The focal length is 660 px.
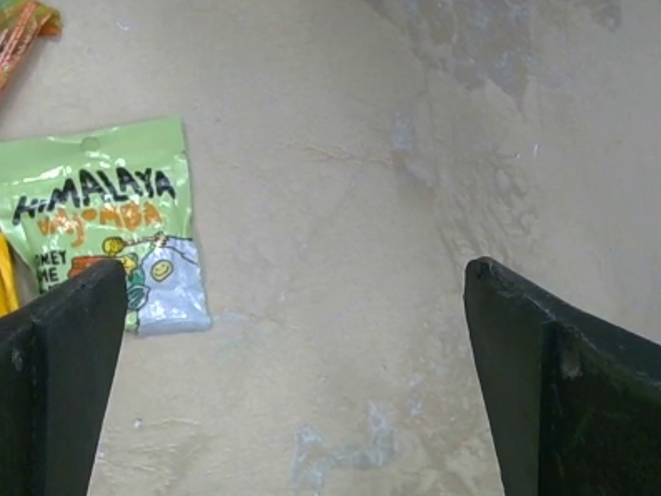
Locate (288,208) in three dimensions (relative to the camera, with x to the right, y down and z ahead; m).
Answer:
(-0.021, -0.020, 0.331)

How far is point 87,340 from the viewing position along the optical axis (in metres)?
0.12

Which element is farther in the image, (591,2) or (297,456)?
(591,2)

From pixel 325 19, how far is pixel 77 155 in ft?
0.48

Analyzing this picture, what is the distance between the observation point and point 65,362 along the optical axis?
110mm

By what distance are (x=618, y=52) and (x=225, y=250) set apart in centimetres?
26.8

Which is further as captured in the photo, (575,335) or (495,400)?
(495,400)

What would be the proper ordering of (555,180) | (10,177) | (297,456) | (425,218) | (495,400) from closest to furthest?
(495,400), (10,177), (297,456), (425,218), (555,180)

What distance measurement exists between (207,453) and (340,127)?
175mm

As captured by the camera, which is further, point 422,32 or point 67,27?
point 422,32

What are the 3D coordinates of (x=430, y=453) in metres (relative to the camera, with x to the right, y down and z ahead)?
(0.051, 0.106, 0.348)

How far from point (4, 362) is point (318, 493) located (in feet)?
0.87

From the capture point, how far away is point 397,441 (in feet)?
1.12

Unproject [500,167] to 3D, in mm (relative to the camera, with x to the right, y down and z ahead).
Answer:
(95, -46, 369)

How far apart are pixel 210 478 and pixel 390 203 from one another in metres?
0.16

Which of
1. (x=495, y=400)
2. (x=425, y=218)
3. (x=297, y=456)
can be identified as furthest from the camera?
(x=425, y=218)

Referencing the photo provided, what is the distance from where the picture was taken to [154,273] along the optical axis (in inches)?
11.82

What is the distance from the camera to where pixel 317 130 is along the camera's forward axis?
338 mm

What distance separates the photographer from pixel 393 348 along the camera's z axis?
13.58 inches

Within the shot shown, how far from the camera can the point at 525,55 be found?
378 mm

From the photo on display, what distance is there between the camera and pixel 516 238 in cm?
37.0

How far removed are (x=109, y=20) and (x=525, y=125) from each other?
23.4 centimetres

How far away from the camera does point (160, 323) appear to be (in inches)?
11.97
